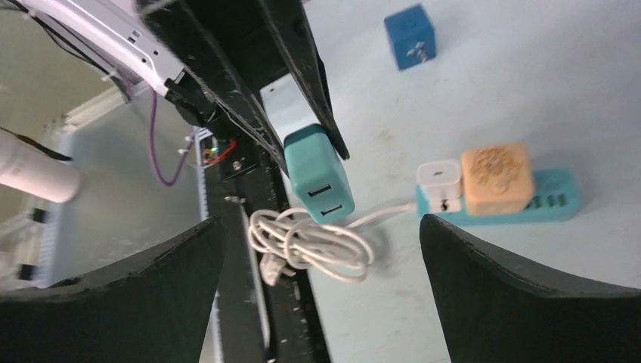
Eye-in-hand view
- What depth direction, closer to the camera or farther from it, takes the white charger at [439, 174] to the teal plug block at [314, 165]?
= closer
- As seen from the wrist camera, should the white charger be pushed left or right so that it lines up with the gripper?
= left
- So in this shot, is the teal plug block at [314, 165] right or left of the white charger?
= left
